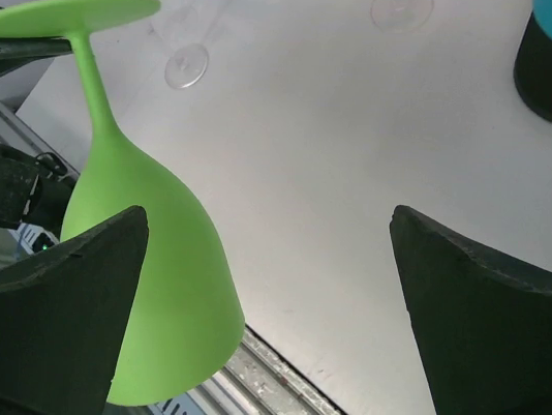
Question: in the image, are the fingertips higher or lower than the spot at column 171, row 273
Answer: Higher

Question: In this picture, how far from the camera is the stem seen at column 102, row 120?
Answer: Approx. 0.179 m

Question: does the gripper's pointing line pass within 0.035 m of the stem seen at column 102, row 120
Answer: No

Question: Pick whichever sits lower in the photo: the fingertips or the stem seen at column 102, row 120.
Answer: The fingertips

